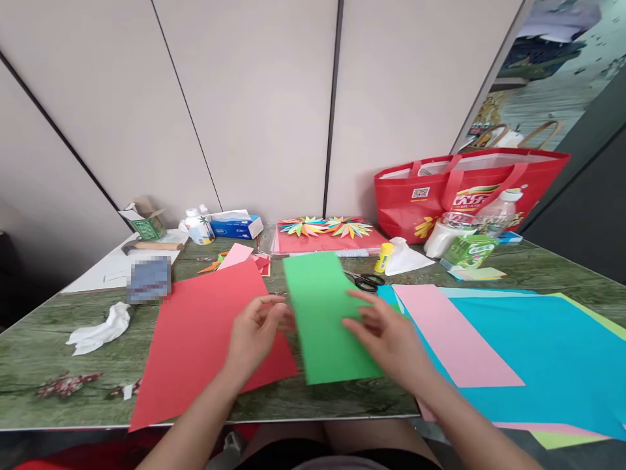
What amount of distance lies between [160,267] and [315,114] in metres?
0.70

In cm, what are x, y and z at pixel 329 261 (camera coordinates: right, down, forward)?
(2.5, 5.6, 32.7)

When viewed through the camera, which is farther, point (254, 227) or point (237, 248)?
point (254, 227)

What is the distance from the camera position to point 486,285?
0.48 m

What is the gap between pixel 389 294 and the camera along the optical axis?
1.438 feet

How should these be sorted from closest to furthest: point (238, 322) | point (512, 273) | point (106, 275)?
point (238, 322)
point (106, 275)
point (512, 273)

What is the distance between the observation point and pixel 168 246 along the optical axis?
1.799 ft

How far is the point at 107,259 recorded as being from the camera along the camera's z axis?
1.645ft

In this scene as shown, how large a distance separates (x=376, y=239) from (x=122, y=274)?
665 mm

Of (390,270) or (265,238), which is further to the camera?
(265,238)

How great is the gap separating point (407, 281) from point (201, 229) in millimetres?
553

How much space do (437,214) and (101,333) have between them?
0.79 metres

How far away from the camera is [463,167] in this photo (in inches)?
26.01

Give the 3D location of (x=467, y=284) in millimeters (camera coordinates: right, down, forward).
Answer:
(330, 142, 479)

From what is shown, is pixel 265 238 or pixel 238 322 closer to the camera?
pixel 238 322

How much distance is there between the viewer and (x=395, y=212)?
581 millimetres

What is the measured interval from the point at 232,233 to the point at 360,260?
0.39 meters

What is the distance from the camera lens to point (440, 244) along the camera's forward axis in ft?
1.72

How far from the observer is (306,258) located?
333 mm

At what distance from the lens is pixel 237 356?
0.22 m

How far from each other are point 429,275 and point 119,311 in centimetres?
63.9

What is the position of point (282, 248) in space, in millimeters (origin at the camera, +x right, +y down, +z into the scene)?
(-85, 51, 562)

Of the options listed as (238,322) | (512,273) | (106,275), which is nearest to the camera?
(238,322)
